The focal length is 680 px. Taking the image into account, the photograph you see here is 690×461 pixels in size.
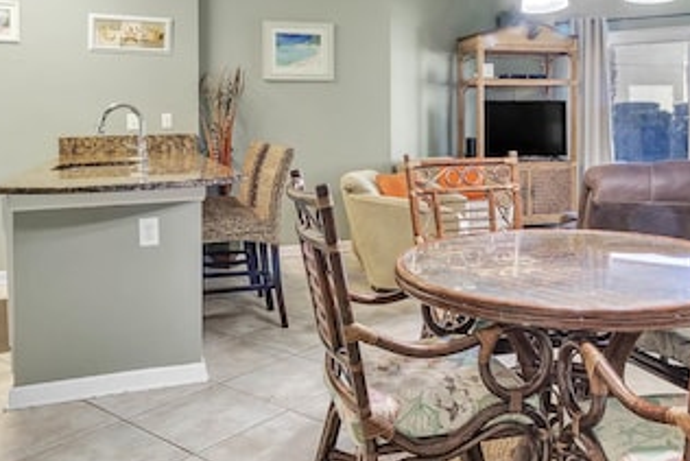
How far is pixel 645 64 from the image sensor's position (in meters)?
6.09

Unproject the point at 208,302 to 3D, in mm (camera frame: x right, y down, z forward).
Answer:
(-833, 424, 4410)

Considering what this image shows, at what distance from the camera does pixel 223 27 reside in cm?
525

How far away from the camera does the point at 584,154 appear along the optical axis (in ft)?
20.4

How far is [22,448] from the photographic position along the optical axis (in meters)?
2.57

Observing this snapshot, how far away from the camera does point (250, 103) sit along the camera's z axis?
5.39m

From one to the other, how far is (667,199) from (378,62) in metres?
2.79

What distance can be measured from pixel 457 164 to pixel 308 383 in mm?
1146

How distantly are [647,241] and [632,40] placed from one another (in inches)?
182

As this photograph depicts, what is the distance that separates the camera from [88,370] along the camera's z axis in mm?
2997

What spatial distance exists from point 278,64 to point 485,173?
3.04 m

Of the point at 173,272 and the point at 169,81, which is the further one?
the point at 169,81

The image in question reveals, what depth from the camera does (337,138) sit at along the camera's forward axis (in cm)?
563

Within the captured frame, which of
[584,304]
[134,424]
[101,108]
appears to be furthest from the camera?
[101,108]

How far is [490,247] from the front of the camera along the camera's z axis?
209cm

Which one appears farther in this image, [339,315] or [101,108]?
[101,108]

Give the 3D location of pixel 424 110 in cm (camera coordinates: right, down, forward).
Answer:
(74, -111, 614)

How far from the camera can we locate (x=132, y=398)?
117 inches

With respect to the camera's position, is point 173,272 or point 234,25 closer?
point 173,272

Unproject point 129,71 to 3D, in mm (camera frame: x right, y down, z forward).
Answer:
(-1538, -1162, 4936)

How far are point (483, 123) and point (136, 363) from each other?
12.9 feet

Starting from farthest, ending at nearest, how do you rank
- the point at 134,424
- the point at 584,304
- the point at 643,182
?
the point at 643,182
the point at 134,424
the point at 584,304

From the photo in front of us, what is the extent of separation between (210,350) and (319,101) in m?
2.64
